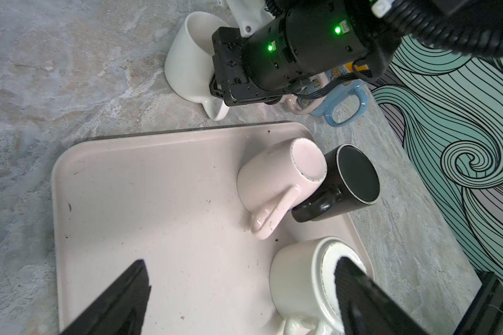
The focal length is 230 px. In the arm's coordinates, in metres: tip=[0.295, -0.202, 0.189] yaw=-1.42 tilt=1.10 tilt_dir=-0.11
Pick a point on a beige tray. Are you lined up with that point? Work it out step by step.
Beige tray: pixel (146, 197)
Going straight down, the gripper lands at: (158, 286)
Gap right in the image ≈ -0.028 m
Gap up in the image ≈ 0.079 m
Image right, in the arm's axes = (cos(yaw), sin(yaw)) = (cos(-1.42), sin(-1.42)) = (0.150, -0.989)
Image up, in the arm's axes = (-sin(yaw), cos(yaw)) = (0.989, 0.150)
Move = gap right × image right + gap up × image up = -0.028 × (0.150, -0.989) + 0.079 × (0.989, 0.150) = (0.074, 0.040) m
Goal = tip + move = (0.295, -0.202) + (0.074, 0.040) = (0.369, -0.162) m
Distance to move = √(0.074² + 0.040²) = 0.084 m
Lined up (within 0.02 m)? 0.084 ≥ 0.02, so no
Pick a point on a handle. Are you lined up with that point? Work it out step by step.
Handle: pixel (267, 218)
Going straight down, the gripper lands at: (158, 286)
Gap right in the image ≈ 0.100 m
Gap up in the image ≈ 0.061 m
Image right, in the arm's axes = (cos(yaw), sin(yaw)) = (cos(-1.42), sin(-1.42)) = (0.150, -0.989)
Image up, in the arm's axes = (-sin(yaw), cos(yaw)) = (0.989, 0.150)
Move = gap right × image right + gap up × image up = 0.100 × (0.150, -0.989) + 0.061 × (0.989, 0.150) = (0.075, -0.090) m
Goal = tip + move = (0.295, -0.202) + (0.075, -0.090) = (0.370, -0.292) m
Distance to move = √(0.075² + (-0.090)²) = 0.117 m
Lined up (within 0.02 m)? 0.117 ≥ 0.02, so no
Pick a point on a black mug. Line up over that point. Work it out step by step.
Black mug: pixel (349, 189)
Going straight down, the gripper lands at: (158, 286)
Gap right in the image ≈ 0.191 m
Gap up in the image ≈ 0.091 m
Image right, in the arm's axes = (cos(yaw), sin(yaw)) = (cos(-1.42), sin(-1.42)) = (0.150, -0.989)
Image up, in the arm's axes = (-sin(yaw), cos(yaw)) = (0.989, 0.150)
Move = gap right × image right + gap up × image up = 0.191 × (0.150, -0.989) + 0.091 × (0.989, 0.150) = (0.119, -0.175) m
Goal = tip + move = (0.295, -0.202) + (0.119, -0.175) = (0.414, -0.377) m
Distance to move = √(0.119² + (-0.175)²) = 0.212 m
Lined up to begin with (within 0.02 m)? 0.212 ≥ 0.02, so no
